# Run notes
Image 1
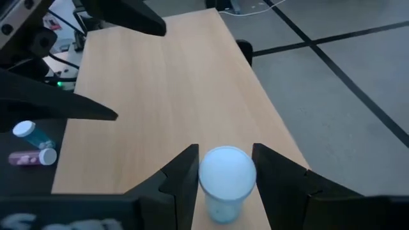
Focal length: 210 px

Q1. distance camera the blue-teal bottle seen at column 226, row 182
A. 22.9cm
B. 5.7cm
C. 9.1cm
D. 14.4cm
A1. C.

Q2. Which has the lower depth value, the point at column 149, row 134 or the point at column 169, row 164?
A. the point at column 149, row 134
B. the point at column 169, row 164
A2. B.

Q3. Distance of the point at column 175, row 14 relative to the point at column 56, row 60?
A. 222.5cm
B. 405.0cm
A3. A.

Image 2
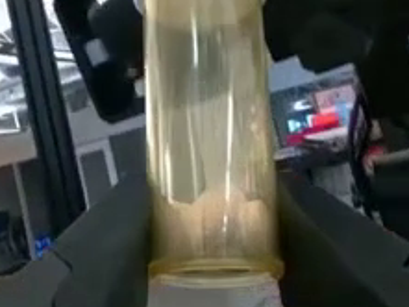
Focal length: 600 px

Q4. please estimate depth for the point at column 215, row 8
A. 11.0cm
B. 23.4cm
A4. A.

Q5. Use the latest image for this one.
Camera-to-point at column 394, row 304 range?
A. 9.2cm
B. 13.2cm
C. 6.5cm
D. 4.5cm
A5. C.

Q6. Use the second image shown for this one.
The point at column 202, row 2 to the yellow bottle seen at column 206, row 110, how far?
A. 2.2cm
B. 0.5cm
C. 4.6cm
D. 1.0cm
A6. A.

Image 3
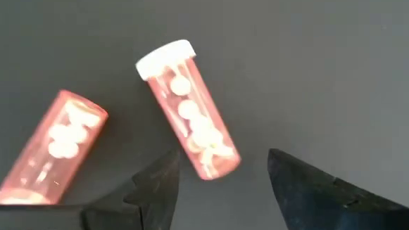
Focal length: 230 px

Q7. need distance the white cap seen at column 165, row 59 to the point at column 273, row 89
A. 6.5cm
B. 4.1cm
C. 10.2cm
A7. A.

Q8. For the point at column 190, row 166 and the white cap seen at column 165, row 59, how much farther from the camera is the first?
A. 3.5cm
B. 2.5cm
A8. B.

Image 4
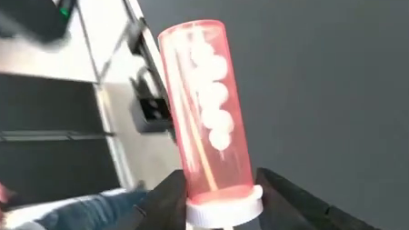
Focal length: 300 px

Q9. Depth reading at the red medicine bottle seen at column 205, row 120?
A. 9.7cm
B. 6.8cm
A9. A.

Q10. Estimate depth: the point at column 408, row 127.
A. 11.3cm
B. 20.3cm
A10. B.

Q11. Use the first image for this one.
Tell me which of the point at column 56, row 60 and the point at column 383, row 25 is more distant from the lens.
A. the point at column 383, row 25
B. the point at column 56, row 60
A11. A.

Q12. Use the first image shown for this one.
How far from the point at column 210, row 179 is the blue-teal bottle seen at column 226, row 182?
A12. 0.7cm

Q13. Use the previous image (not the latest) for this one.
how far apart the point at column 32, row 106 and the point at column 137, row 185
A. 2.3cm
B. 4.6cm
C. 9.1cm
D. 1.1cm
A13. C.

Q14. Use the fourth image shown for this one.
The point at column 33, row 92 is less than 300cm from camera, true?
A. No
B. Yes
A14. B.

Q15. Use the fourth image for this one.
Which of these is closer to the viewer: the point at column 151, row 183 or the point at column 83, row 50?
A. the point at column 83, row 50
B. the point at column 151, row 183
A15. B.

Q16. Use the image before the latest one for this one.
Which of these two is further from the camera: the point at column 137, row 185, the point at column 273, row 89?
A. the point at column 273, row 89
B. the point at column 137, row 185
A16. A.

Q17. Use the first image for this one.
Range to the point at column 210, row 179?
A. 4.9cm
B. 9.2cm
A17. B.

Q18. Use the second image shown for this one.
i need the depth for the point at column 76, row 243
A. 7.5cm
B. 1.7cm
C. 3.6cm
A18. A.

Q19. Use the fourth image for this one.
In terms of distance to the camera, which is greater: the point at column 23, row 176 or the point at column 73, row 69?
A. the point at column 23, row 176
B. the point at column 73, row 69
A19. B.

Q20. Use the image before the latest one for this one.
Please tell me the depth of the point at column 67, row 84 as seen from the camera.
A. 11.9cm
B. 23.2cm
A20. A.

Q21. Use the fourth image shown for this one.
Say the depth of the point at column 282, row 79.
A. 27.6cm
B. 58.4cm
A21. A.

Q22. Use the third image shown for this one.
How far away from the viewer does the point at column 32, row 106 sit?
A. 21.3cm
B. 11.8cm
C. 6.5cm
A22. B.

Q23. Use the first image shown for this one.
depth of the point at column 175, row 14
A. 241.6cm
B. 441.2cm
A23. A.

